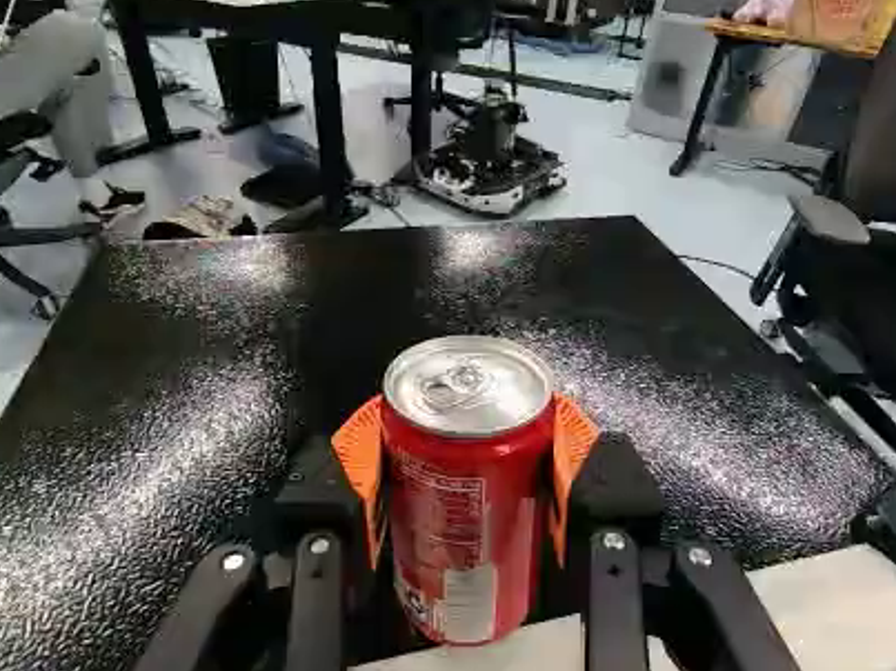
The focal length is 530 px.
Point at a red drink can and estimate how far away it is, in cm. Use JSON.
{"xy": [465, 516], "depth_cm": 16.5}
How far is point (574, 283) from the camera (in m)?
0.418
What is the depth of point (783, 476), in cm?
28.1
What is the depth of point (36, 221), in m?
1.945
